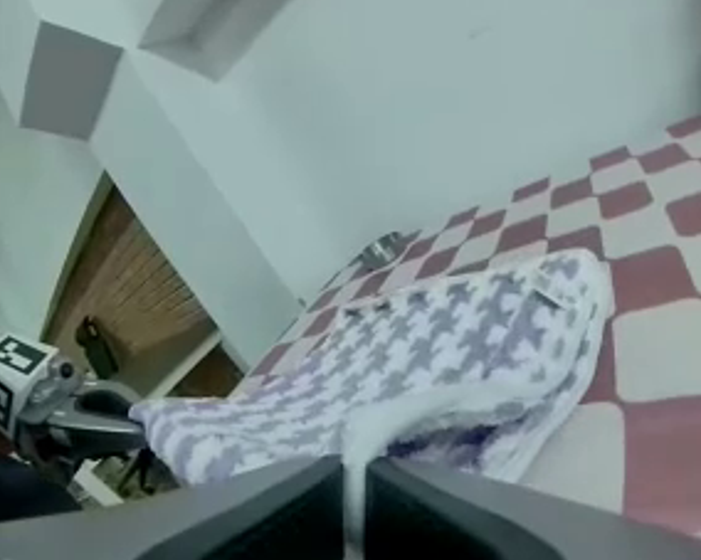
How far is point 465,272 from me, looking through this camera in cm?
around 48.4 centimetres
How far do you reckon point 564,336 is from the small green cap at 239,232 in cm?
not in this picture
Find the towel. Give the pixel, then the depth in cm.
425,354, 31.9 centimetres
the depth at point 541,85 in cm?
around 54.7 centimetres
